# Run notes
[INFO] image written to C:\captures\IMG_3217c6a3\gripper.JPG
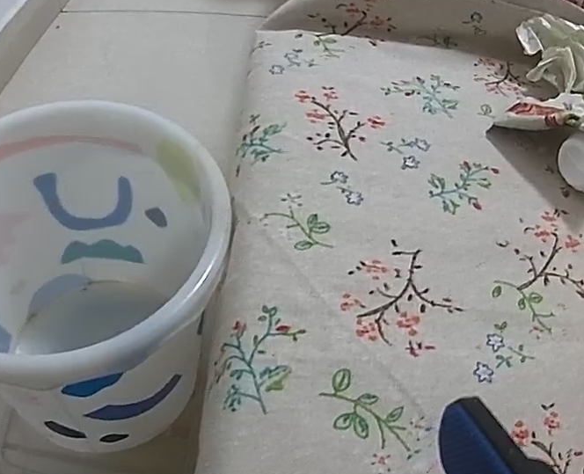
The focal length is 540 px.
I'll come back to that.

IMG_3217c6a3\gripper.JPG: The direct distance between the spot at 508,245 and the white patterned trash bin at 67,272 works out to 33.4 cm.
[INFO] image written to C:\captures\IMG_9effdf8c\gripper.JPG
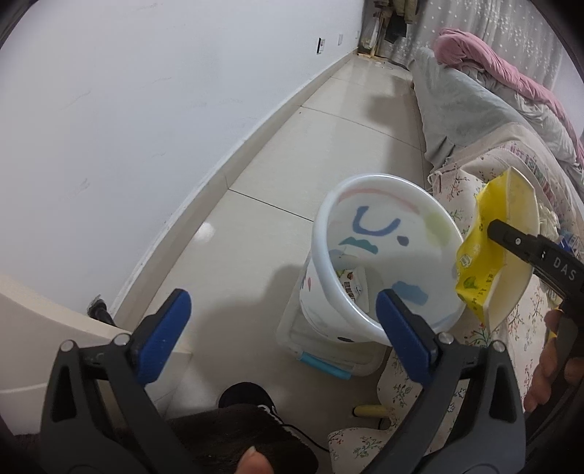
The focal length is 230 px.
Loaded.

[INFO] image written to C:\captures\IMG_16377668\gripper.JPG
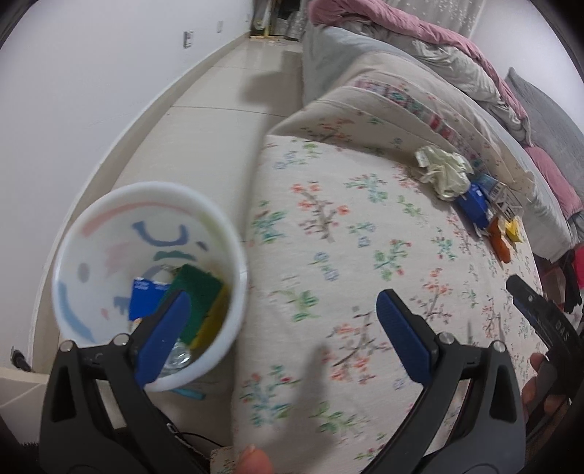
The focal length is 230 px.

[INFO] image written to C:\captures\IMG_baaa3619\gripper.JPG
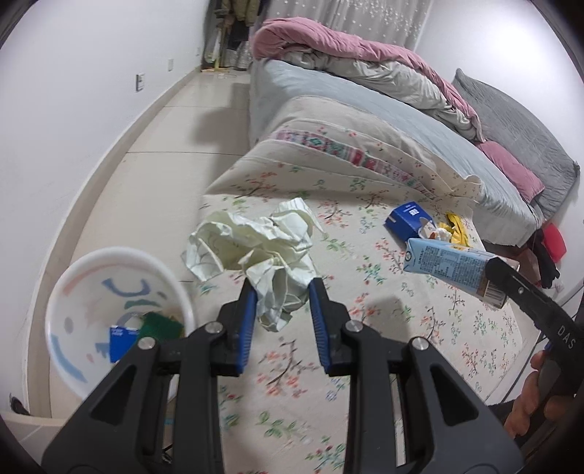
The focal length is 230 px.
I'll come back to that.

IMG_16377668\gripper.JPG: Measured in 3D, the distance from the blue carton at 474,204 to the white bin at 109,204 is 43.0 cm.
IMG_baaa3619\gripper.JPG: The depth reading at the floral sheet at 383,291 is 24.8 cm.
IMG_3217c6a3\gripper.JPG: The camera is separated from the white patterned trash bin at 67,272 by 41.8 cm.
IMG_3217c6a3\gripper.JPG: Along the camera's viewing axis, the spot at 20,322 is 39.9 cm out.
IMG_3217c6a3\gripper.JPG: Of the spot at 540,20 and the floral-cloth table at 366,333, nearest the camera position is the floral-cloth table at 366,333.
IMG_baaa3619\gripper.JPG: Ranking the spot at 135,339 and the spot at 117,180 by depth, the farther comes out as the spot at 117,180.
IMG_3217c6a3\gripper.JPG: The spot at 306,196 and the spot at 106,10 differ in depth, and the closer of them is the spot at 306,196.
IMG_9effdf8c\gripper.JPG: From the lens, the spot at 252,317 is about 43.7 cm away.
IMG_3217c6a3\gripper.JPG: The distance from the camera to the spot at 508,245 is 26.3 cm.
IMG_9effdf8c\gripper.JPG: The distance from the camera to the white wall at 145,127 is 28.4 cm.
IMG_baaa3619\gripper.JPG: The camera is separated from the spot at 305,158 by 28.0 cm.
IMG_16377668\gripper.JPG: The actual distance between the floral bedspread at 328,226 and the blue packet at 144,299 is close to 23.2 cm.
